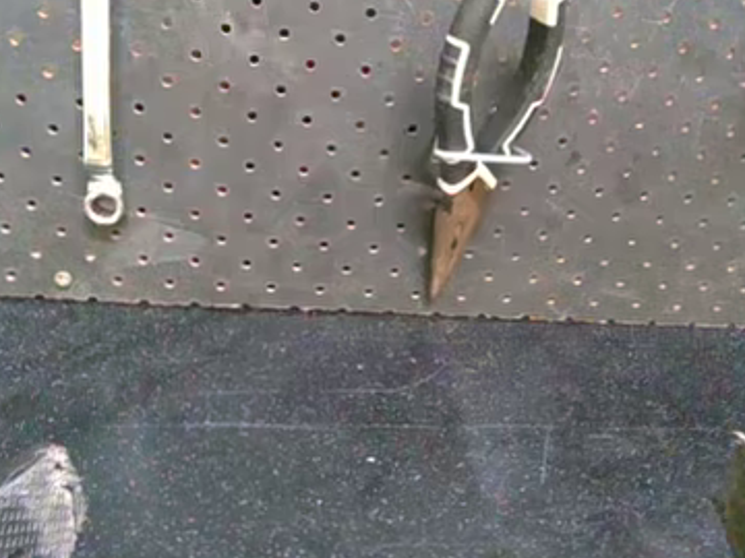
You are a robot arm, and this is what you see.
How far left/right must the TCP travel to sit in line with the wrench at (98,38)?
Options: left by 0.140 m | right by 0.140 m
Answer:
left by 0.140 m
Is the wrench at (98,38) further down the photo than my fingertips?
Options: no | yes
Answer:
no
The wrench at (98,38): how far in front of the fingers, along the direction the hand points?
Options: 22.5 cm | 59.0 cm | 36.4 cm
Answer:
22.5 cm
